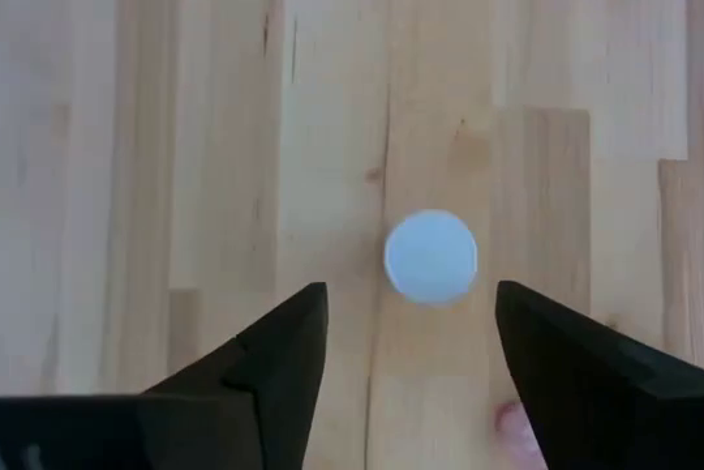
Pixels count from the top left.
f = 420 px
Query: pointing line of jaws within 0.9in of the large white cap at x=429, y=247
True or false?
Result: true
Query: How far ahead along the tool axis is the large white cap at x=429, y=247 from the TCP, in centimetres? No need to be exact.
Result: 1cm
